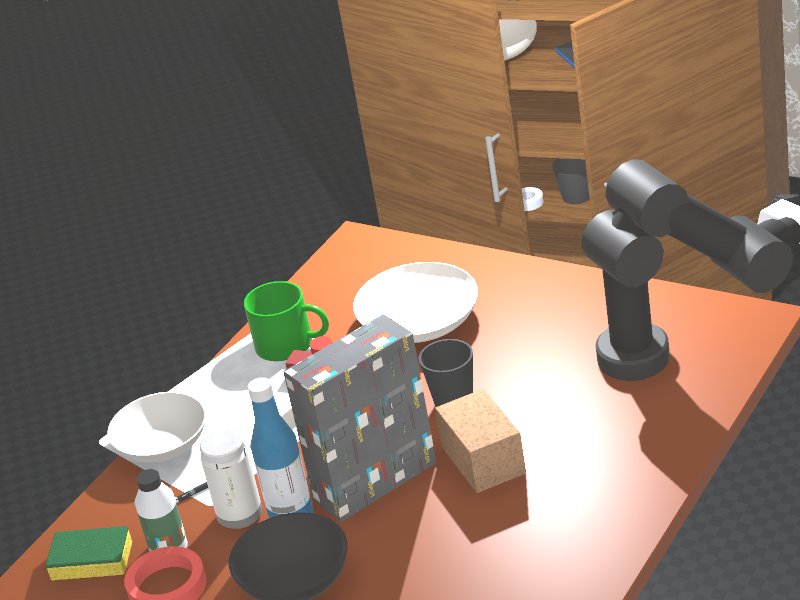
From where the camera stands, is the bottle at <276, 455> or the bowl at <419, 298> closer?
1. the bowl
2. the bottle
2. the bottle
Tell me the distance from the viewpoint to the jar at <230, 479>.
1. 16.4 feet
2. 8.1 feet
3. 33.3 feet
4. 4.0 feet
2. 8.1 feet
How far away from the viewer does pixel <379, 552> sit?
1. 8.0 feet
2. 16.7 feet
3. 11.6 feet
1. 8.0 feet
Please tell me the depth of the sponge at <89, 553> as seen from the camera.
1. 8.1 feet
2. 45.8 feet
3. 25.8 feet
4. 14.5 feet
1. 8.1 feet
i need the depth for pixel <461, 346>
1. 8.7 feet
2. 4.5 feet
1. 8.7 feet
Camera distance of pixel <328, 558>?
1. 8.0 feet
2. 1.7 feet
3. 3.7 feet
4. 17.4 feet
1. 8.0 feet
